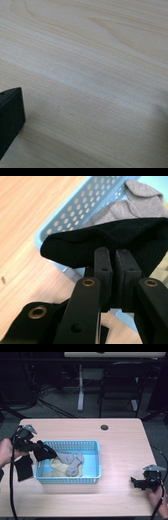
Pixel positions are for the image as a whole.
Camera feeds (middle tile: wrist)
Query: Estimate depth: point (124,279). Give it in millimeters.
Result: About 82 mm from the camera.
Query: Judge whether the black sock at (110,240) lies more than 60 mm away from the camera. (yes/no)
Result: yes
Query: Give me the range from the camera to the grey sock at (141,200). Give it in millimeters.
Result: Looks like 275 mm.
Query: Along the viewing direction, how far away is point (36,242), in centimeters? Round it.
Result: Looks like 21 cm.
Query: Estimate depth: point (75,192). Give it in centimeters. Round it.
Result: 22 cm.
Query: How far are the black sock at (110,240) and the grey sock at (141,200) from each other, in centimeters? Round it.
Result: Roughly 20 cm.
